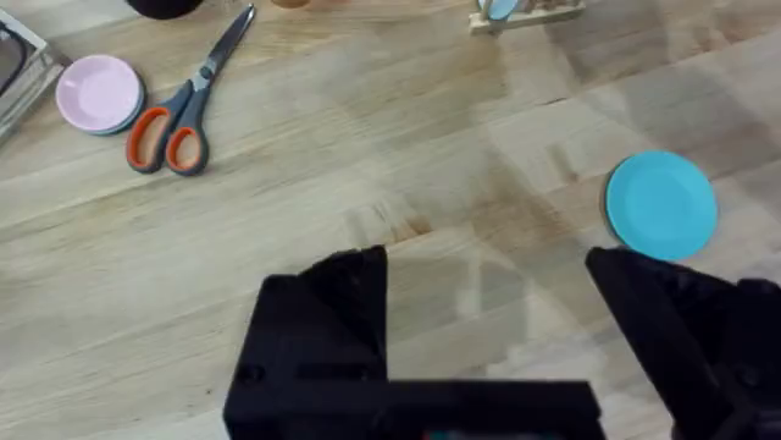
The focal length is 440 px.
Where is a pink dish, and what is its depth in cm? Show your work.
Location: (99, 93)
Edge pixels: (67, 68), (133, 120)
Size in the image = sqrt((133 - 67)^2 + (120 - 68)^2) = 84 px
Actual size ≈ 8.5 cm
Depth = focal length * actual size / size in the image = 440 * 8.5 / 84 = 44.5 cm
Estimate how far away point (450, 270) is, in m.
0.443
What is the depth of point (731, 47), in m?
0.496
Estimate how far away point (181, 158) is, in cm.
44.7
